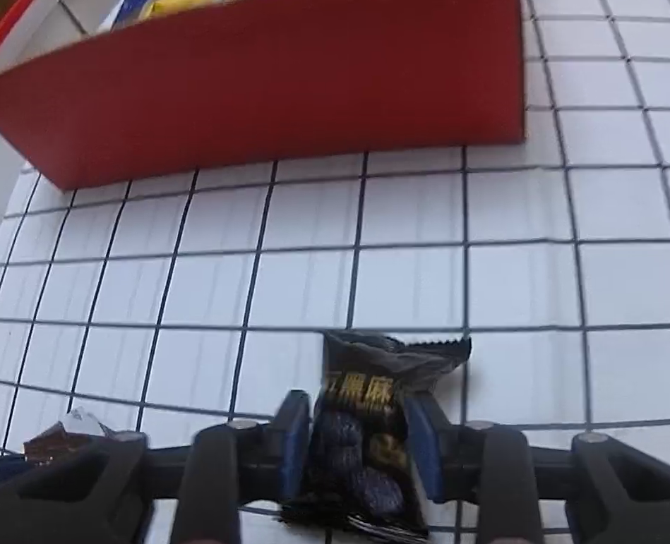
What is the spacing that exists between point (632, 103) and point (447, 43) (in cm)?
11.9

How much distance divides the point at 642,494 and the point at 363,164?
0.205 meters

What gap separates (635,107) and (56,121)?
298 mm

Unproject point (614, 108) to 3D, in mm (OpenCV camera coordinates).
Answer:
(139, -83, 228)

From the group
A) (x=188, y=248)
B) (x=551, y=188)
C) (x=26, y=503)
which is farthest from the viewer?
(x=188, y=248)

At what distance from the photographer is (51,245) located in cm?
29.5

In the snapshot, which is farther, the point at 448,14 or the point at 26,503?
the point at 448,14

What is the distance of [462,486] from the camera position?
0.094 meters

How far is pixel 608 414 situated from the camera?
0.171 metres

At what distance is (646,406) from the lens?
0.168 metres

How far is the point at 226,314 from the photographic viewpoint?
9.30 inches

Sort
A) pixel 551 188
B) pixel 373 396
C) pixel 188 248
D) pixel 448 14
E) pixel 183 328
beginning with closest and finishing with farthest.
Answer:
pixel 373 396
pixel 448 14
pixel 551 188
pixel 183 328
pixel 188 248

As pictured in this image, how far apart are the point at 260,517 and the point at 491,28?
7.83 inches

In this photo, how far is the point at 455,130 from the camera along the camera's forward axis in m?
0.229

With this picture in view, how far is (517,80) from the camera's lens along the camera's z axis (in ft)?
0.638

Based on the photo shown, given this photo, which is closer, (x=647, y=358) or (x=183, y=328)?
(x=647, y=358)

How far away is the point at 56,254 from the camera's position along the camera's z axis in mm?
290

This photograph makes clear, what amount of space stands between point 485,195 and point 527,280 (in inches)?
1.78

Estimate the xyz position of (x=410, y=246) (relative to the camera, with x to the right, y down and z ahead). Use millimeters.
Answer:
(32, -11, 226)

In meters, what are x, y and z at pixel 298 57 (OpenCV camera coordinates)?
(-0.015, -0.084, 0.194)

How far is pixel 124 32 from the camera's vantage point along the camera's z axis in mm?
182

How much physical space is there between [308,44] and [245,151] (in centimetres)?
8.6

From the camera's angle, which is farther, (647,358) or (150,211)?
(150,211)
